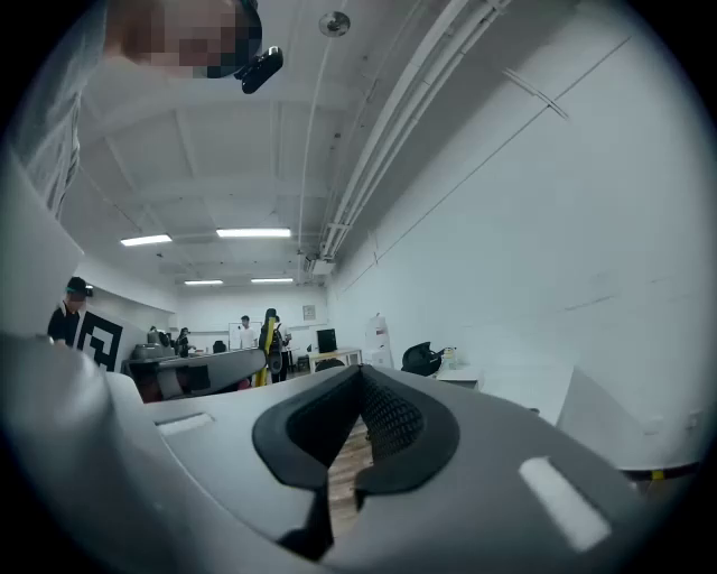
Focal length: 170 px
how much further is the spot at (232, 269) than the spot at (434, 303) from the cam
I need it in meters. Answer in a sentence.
The difference in camera distance, the spot at (232, 269) minus the spot at (434, 303), is 3.08 m.
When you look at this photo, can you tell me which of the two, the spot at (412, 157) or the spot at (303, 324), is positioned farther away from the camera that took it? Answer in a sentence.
Seen from the camera, of the spot at (412, 157) and the spot at (303, 324) the further one is the spot at (303, 324).
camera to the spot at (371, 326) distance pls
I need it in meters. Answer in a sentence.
The distance from the camera to the spot at (371, 326) comes out to 2.30 m.
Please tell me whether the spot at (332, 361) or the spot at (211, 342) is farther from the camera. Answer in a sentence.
Given the spot at (332, 361) and the spot at (211, 342), the farther one from the lens is the spot at (211, 342).
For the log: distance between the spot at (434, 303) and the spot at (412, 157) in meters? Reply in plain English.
Straight-line distance, the spot at (434, 303) to the spot at (412, 157): 1.65 m.
